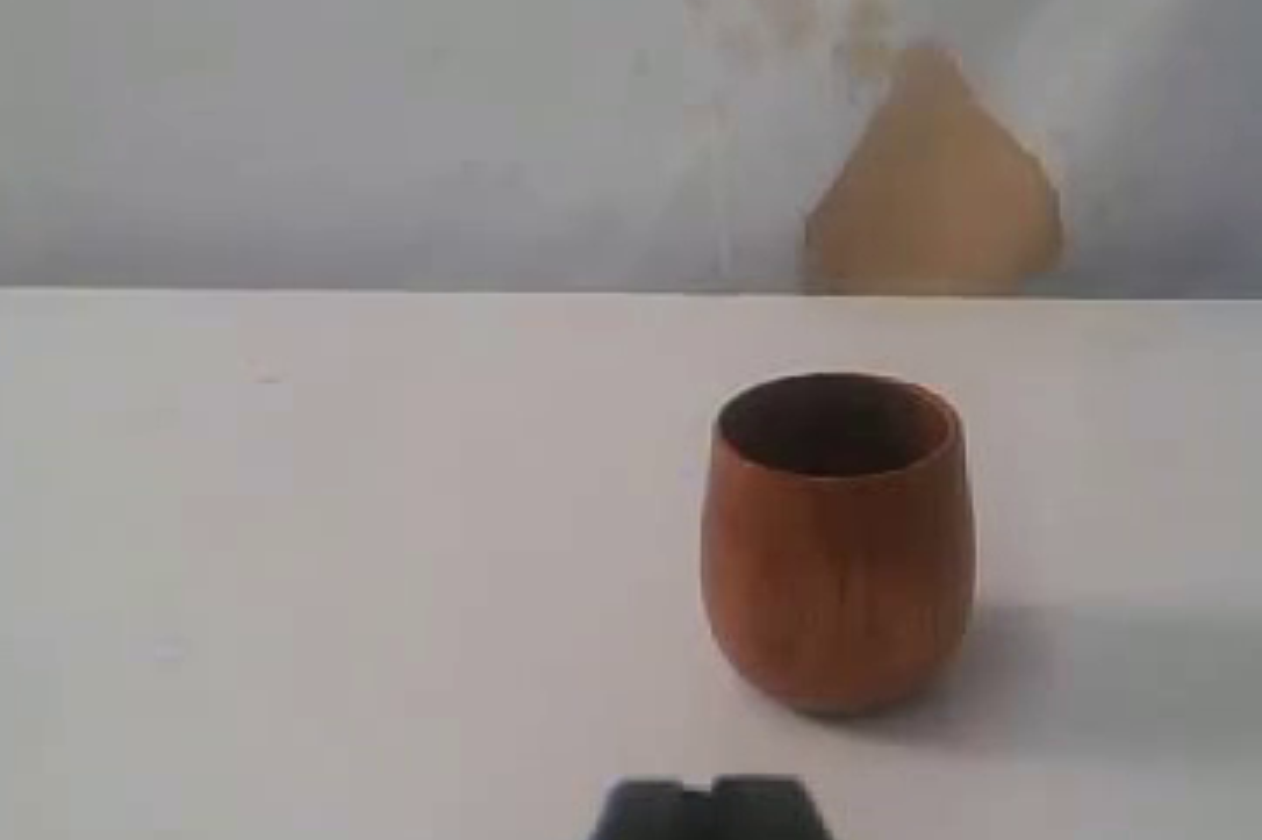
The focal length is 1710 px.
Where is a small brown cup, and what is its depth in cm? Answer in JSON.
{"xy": [834, 528], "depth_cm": 42.6}
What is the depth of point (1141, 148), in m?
0.743
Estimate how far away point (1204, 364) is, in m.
0.682
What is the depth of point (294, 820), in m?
0.427
